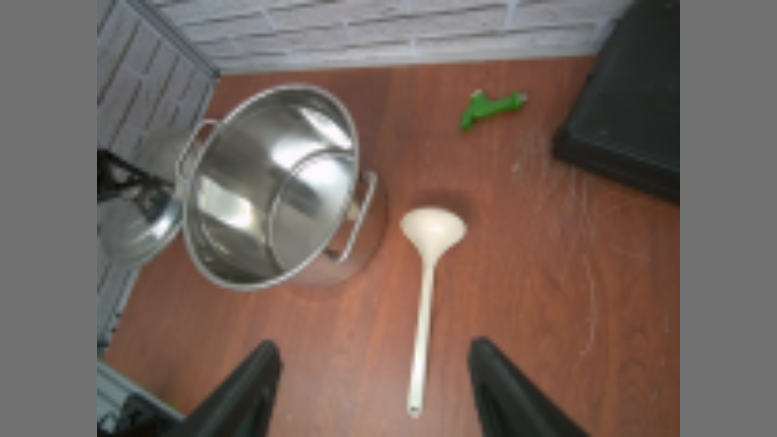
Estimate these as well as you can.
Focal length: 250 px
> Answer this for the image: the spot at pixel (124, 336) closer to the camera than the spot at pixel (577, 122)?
No.
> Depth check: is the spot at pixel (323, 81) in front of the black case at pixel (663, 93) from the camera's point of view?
No.
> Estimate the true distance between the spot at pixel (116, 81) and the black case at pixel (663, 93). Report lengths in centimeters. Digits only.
98.3
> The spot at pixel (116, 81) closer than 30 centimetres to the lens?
No.
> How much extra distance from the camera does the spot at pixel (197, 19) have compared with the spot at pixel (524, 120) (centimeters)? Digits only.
13.6
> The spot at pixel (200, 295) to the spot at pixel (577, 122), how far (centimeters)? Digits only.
70.1
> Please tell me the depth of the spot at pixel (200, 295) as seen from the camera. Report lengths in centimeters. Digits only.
48.1
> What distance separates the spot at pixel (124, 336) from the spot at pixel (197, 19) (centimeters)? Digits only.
69.1
